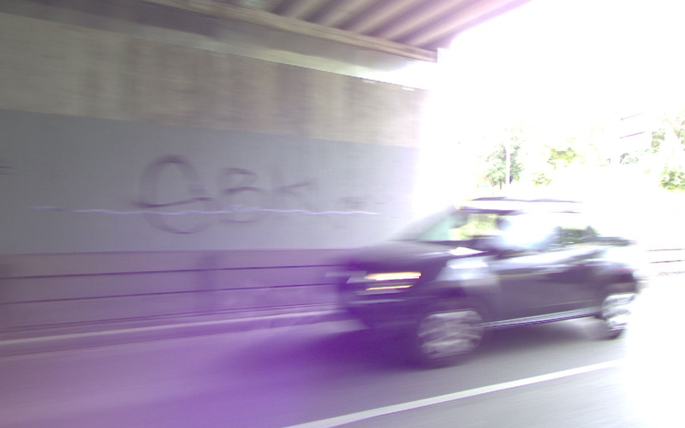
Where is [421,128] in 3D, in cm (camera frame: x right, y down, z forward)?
(170, -174, 1125)

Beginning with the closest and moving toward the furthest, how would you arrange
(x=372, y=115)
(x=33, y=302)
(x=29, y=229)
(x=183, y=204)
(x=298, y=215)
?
(x=33, y=302) < (x=29, y=229) < (x=183, y=204) < (x=298, y=215) < (x=372, y=115)

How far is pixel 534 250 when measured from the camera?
5637 mm

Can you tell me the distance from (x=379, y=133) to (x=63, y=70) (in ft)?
17.9

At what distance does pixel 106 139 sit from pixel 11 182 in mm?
1373

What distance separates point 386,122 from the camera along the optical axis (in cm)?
1081

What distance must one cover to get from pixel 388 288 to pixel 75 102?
221 inches

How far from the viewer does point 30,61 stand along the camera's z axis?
801 cm

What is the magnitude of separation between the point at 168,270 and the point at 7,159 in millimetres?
3219

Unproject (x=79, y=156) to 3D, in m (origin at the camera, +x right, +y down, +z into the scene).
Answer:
(-3.87, -0.82, 8.31)

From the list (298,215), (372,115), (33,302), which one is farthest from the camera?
(372,115)

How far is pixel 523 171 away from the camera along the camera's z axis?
73423 millimetres

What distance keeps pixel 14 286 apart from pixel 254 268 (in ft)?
8.43

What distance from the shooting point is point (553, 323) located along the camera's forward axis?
6938mm

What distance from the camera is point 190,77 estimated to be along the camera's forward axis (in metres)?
9.03

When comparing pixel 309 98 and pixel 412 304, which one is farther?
pixel 309 98

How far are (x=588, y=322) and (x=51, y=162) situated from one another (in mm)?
7874

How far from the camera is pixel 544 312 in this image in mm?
5833

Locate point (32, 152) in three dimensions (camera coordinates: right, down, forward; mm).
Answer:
(-4390, -833, 8032)

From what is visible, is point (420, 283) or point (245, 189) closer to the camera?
point (420, 283)

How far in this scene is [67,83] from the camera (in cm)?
825

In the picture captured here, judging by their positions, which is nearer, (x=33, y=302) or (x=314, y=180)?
(x=33, y=302)

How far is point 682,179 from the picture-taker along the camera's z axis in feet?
166
